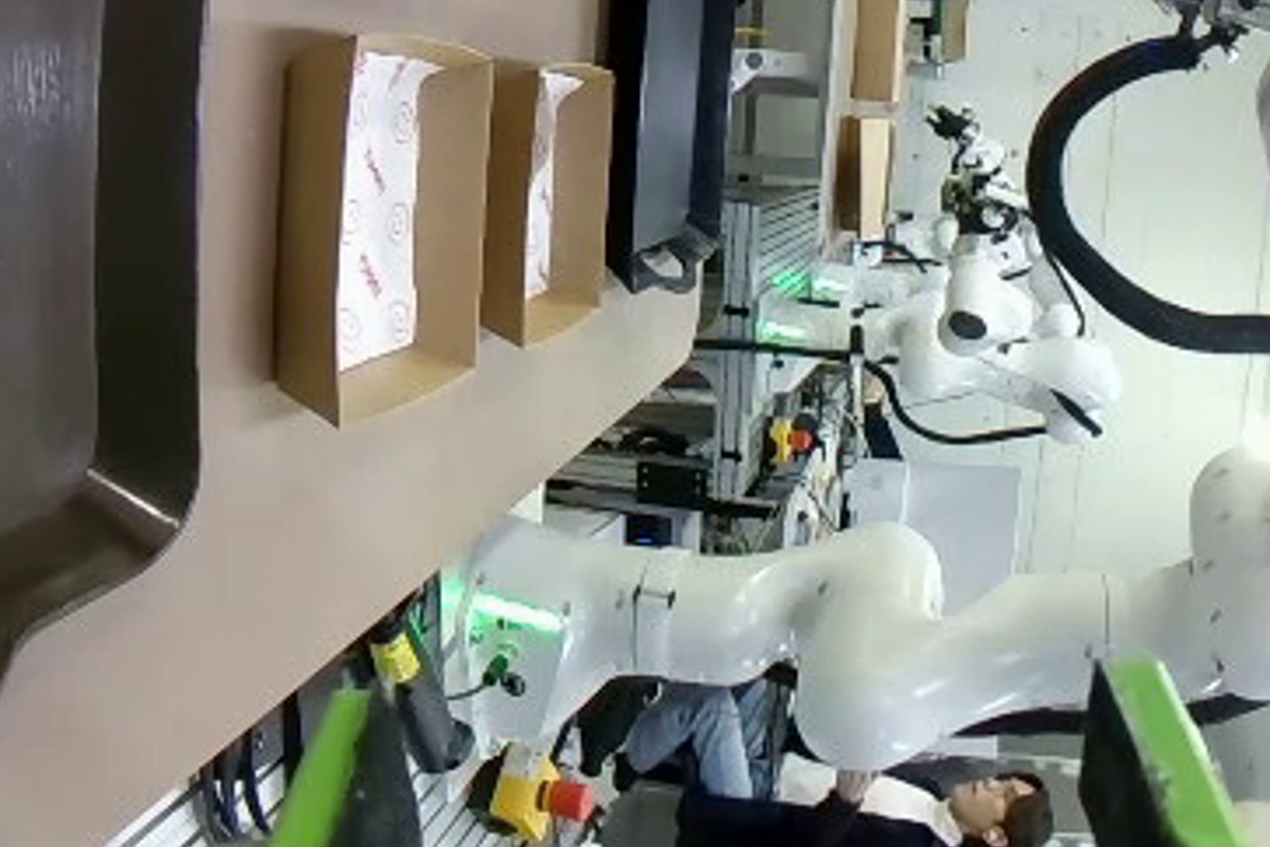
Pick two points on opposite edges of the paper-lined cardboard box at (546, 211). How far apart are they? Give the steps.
True size ≈ 14.8 cm
Endpoints: (539, 342), (555, 66)
Size in the image = √((555 - 539)² + (342 - 66)²) = 276 px
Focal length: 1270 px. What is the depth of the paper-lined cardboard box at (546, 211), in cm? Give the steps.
Distance = focal length · true size / size in the image = 1270 · 14.8 / 276 = 68.1 cm
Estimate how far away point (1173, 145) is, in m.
4.843
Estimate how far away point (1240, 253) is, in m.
4.789
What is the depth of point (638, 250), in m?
0.911
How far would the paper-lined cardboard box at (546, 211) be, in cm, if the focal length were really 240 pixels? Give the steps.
Distance = focal length · true size / size in the image = 240 · 14.8 / 276 = 12.9 cm
